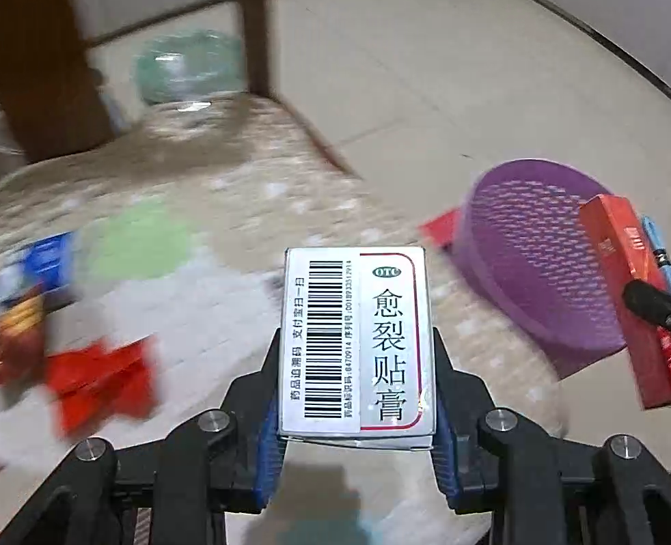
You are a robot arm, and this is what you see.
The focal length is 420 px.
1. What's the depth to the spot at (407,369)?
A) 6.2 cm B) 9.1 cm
B
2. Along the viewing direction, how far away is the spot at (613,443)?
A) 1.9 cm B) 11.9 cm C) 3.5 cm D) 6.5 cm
D
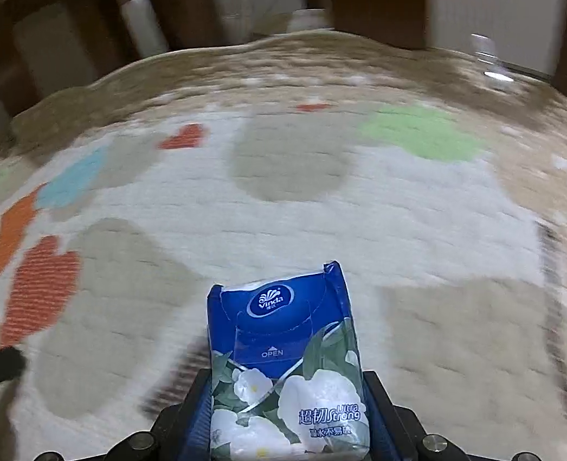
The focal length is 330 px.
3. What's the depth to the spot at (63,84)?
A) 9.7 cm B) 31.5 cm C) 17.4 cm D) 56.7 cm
B
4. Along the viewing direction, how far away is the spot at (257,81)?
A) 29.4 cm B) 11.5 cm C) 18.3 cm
A
